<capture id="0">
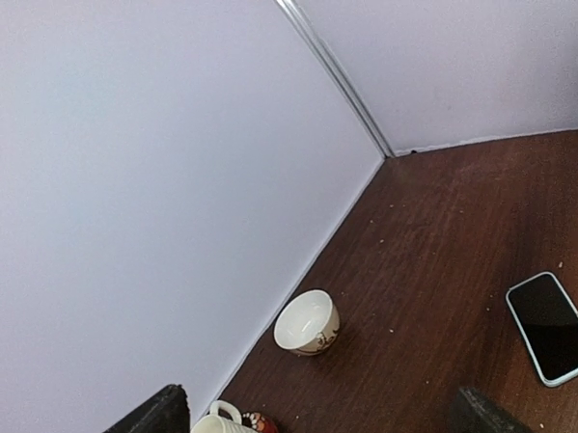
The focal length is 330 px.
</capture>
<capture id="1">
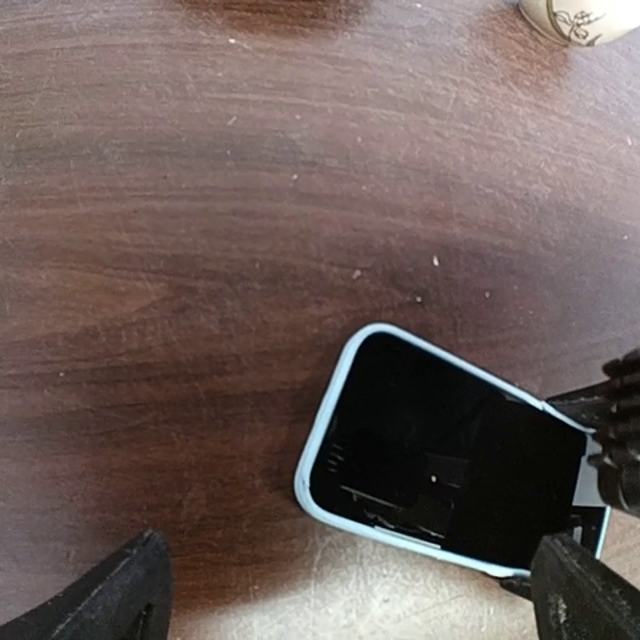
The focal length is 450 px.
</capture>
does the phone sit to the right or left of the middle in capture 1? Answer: right
